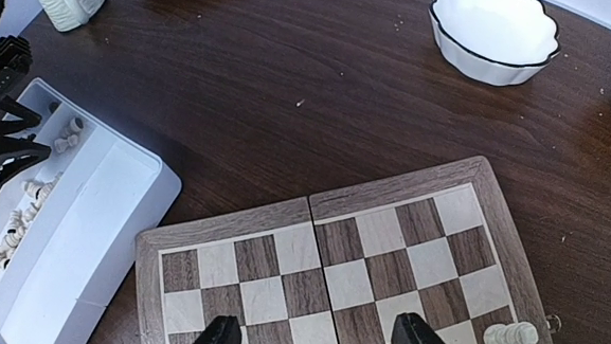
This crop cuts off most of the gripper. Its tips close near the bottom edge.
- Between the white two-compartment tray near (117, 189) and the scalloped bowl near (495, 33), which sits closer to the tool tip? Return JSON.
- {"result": "white two-compartment tray"}
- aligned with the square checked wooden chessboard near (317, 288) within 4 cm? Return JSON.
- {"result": false}
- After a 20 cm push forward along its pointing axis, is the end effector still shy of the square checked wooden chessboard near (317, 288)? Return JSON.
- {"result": false}
